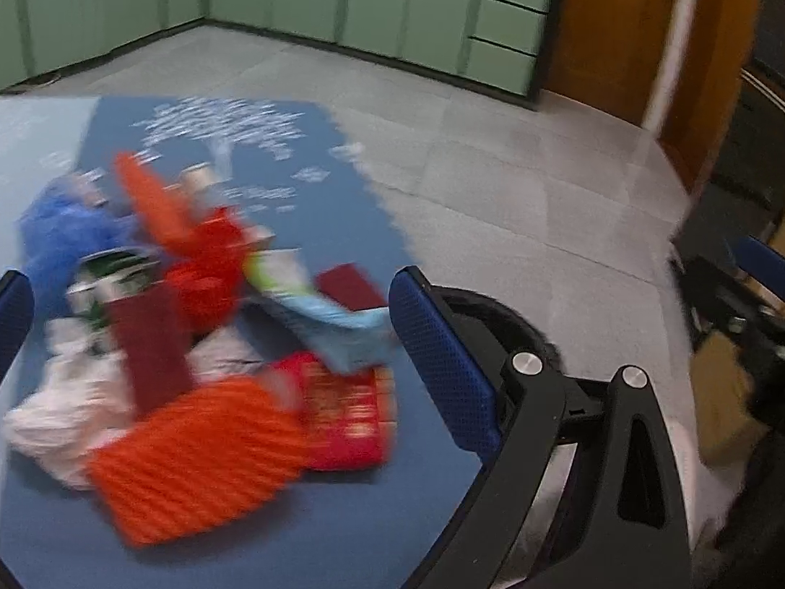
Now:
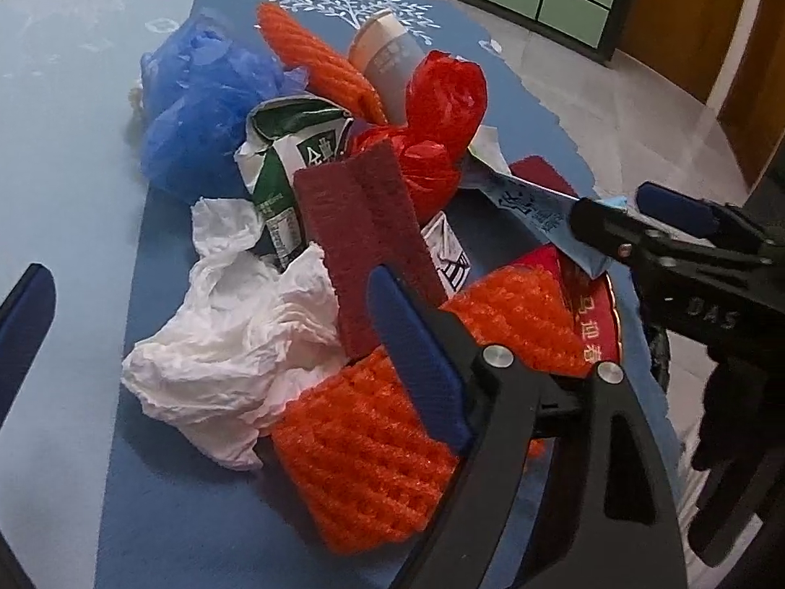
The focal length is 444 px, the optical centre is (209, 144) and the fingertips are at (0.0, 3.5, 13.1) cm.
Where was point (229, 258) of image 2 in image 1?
[69, 357]
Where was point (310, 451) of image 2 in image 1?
[107, 479]
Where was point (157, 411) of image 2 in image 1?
[16, 446]
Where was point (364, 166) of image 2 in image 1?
[154, 299]
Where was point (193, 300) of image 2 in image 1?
[47, 383]
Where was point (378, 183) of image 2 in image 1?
[159, 313]
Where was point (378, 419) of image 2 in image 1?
[142, 462]
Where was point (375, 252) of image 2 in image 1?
[153, 358]
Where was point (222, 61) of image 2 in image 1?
[60, 228]
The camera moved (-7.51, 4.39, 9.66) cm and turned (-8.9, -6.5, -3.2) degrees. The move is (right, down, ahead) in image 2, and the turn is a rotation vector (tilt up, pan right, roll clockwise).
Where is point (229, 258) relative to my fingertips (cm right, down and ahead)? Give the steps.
In image 1: (69, 357)
Lens distortion: too large to triangulate
Depth by eye ~ 18.6 cm
Right of the camera = (x - centre x) * depth / focal length = (229 - 209) * 18.6 / 444 = 0.8 cm
Down from the camera = (y - centre y) * depth / focal length = (258 - 144) * 18.6 / 444 = 4.8 cm
Offset = (right, down, depth) - fingertips = (0.8, 4.8, 18.6) - (0.0, 3.5, 13.1) = (0.8, 1.3, 5.5) cm
If I closed now, would that point be between the fingertips? no
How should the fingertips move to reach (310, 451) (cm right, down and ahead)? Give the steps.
In image 1: (107, 479)
Lens distortion: too large to triangulate
Depth by eye ~ 11.3 cm
Right of the camera ~ 3.2 cm
Down from the camera ~ 9.7 cm
Offset = (right, down, depth) - fingertips = (3.2, 9.7, 11.3) - (0.0, 3.5, 13.1) = (3.2, 6.2, -1.8) cm
If I closed now, would that point be between the fingertips? no
